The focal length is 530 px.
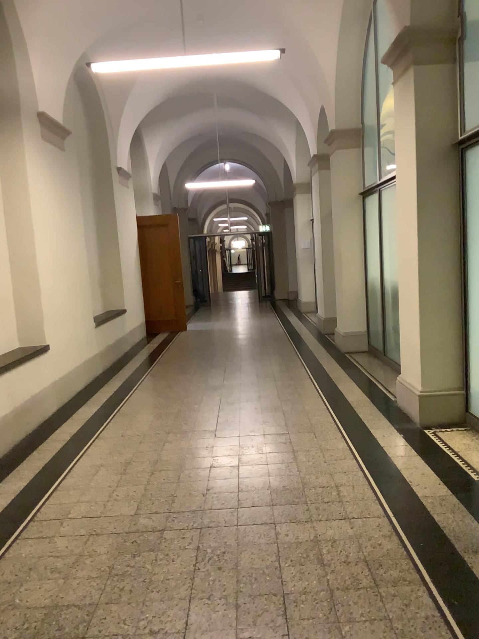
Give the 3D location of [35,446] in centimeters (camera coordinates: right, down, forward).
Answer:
(-163, 102, 420)

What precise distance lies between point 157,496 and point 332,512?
107cm

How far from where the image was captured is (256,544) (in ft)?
8.72

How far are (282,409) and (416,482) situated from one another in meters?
1.80

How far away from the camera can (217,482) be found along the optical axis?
3.42 meters

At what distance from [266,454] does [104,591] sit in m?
1.69

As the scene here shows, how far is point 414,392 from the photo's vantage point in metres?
4.25

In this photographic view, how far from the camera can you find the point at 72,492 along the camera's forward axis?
341 cm

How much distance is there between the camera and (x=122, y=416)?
4.94 metres

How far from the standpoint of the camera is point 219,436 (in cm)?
426

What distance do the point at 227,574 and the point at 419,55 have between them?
3.79 meters

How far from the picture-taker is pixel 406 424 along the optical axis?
14.3ft

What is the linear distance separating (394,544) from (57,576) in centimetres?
162

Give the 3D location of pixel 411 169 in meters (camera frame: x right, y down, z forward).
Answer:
(1.33, -1.15, 4.12)

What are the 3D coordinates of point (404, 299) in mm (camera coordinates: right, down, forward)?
(1371, -151, 4438)

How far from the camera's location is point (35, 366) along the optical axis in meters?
4.77

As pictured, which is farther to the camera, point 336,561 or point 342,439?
point 342,439

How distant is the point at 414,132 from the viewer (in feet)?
13.3

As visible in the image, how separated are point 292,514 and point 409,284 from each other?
2.23 metres
